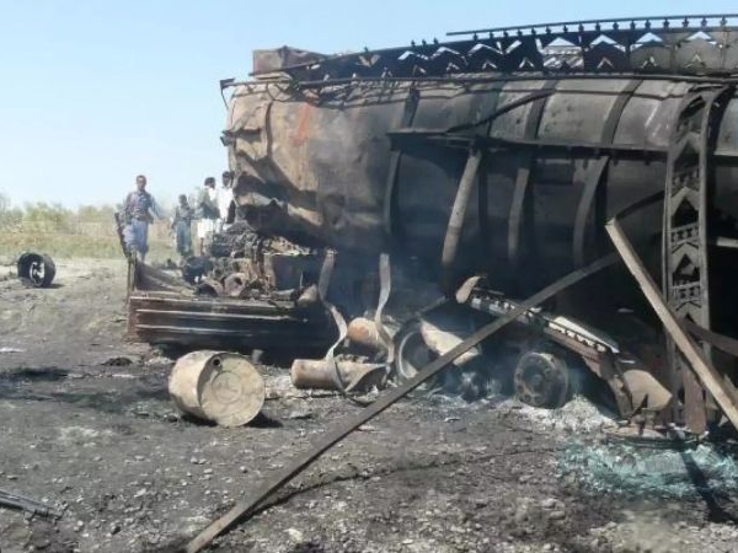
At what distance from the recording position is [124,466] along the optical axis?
533 cm

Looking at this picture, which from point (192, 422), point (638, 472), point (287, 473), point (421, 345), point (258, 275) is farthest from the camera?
point (258, 275)

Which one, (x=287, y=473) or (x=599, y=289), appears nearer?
(x=287, y=473)

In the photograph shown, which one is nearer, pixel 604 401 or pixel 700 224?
pixel 700 224

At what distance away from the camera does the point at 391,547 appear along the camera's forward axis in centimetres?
424

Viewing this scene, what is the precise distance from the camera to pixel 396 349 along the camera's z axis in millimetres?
8317

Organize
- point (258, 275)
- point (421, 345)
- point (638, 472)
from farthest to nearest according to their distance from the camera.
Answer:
1. point (258, 275)
2. point (421, 345)
3. point (638, 472)

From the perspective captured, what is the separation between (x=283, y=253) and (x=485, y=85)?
155 inches

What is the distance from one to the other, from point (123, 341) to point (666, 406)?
712 centimetres

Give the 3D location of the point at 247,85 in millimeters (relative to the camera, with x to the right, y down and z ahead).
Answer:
(-1640, -2586, 10525)

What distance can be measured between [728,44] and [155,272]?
26.9 feet

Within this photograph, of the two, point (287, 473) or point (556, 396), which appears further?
point (556, 396)

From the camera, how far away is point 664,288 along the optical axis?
595 cm

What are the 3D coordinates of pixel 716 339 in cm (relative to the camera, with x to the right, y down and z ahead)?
(235, 43, 553)

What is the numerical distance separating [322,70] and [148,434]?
5384mm

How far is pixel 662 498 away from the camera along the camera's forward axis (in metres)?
5.02

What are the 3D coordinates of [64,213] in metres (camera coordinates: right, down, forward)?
(-19.13, -3.99, 48.12)

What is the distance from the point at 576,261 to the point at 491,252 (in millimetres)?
993

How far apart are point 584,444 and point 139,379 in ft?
15.4

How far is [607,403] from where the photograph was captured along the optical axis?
272 inches

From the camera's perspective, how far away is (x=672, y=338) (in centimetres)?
554

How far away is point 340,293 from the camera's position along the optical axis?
9.98 m

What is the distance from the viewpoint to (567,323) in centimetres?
683
